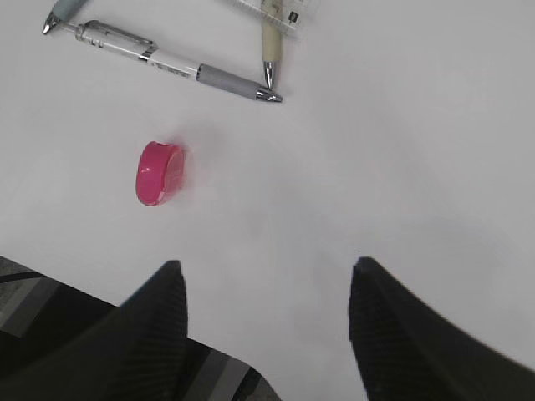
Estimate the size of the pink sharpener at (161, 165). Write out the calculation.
Real size ≈ 4.0 cm
Edge pixels: (157, 205), (164, 143)
Size in pixels = √((164 − 157)² + (205 − 143)²) = 62 px
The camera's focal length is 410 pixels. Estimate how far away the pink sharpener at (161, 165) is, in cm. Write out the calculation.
Distance from the camera = focal length × real size / size in pixels = 410 × 4.0 / 62 = 26.5 cm
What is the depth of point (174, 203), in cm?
29.7
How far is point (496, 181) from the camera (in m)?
0.265
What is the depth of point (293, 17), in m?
0.248
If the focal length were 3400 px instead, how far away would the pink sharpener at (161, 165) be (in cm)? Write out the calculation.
Distance from the camera = focal length × real size / size in pixels = 3400 × 4.0 / 62 = 219.4 cm
